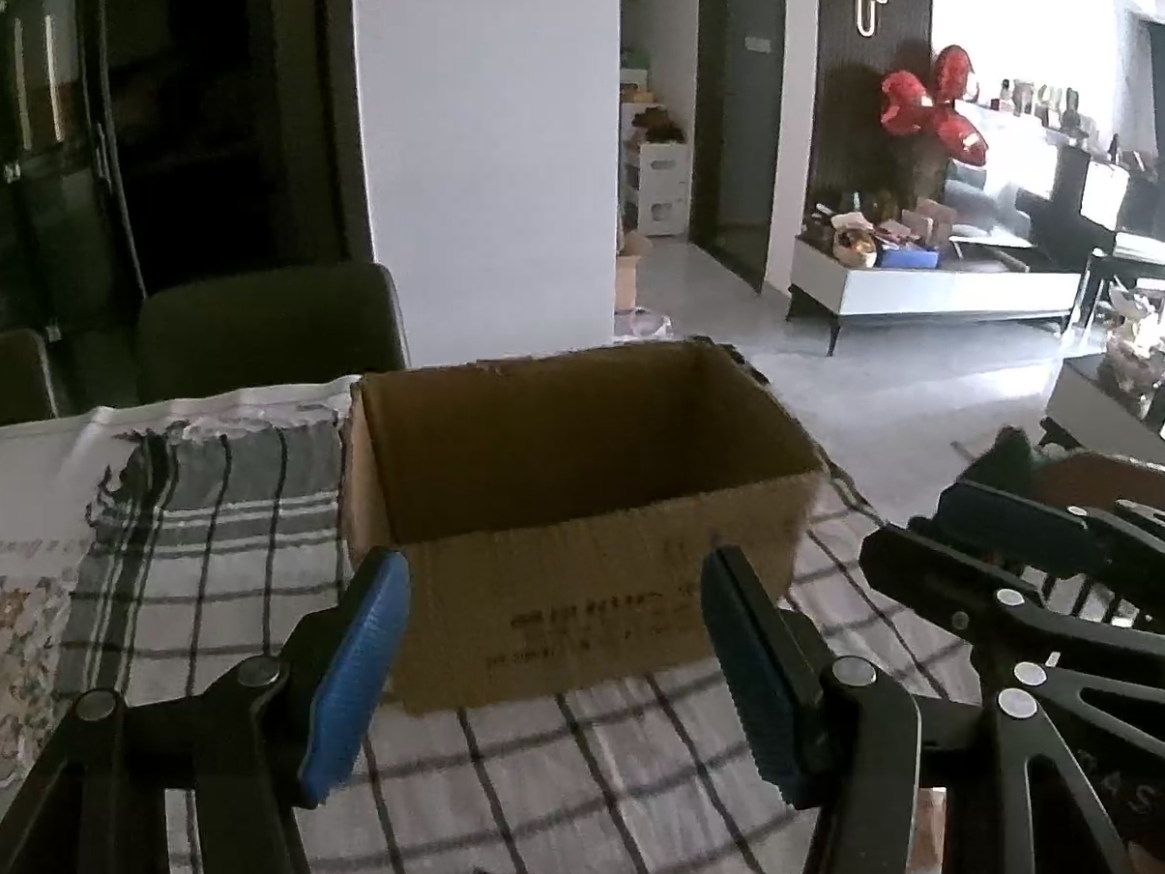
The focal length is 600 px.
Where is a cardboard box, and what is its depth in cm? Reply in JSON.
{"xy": [553, 505], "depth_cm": 42.7}
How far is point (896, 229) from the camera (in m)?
2.110
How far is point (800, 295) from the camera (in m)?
2.417
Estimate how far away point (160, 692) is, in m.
0.302
